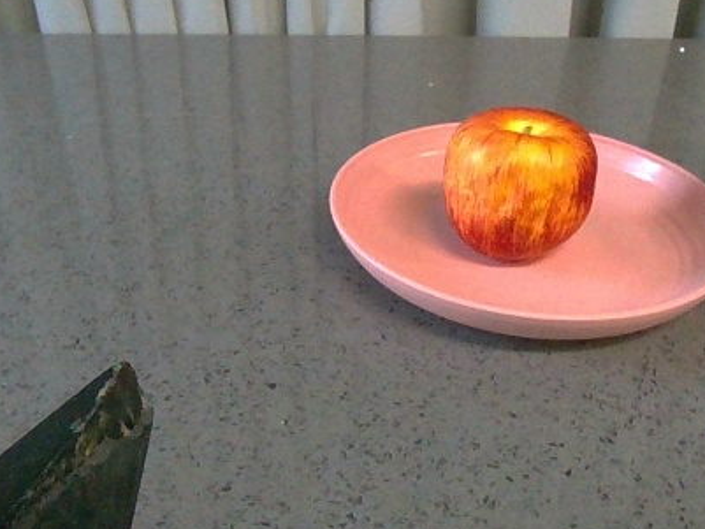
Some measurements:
[INFO] the spot at pixel x=261, y=232 camera depth (cm): 36.4
[INFO] far object the spot at pixel x=254, y=392 vs the spot at pixel x=162, y=157: spot at pixel x=162, y=157
[INFO] straight-line distance the spot at pixel x=530, y=129 to the spot at pixel x=261, y=232 (cm): 14.4
[INFO] measured distance the spot at pixel x=377, y=405 to the spot at pixel x=254, y=392 (cm): 4.6
[INFO] the spot at pixel x=530, y=129 depth value (cm): 31.1
[INFO] distance from camera to the spot at pixel x=377, y=405 (cm): 25.8
[INFO] the spot at pixel x=384, y=44 or the spot at pixel x=4, y=122 in front: spot at pixel x=4, y=122
